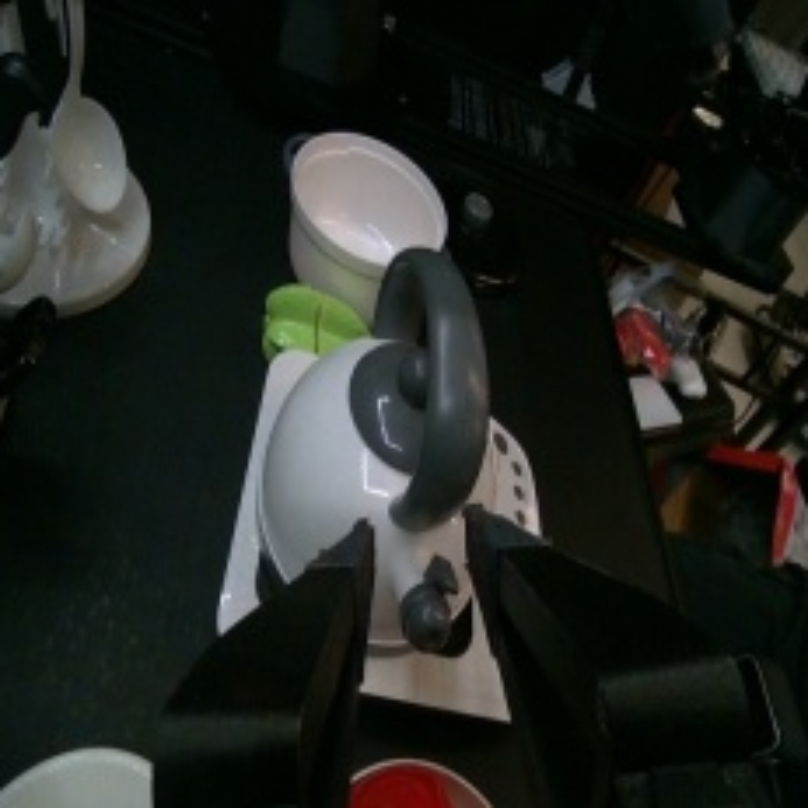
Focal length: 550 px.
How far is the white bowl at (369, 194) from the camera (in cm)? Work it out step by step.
Physical size ~ 12.9 cm
Edges: (294, 273), (408, 159)
Size in pixels = sqrt((408 - 294)**2 + (273 - 159)**2) = 161 px
Depth = focal length * physical size / size in pixels = 550 * 12.9 / 161 = 44.1 cm
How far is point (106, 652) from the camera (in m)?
0.265
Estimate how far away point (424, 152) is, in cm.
58.1
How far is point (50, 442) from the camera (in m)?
0.304
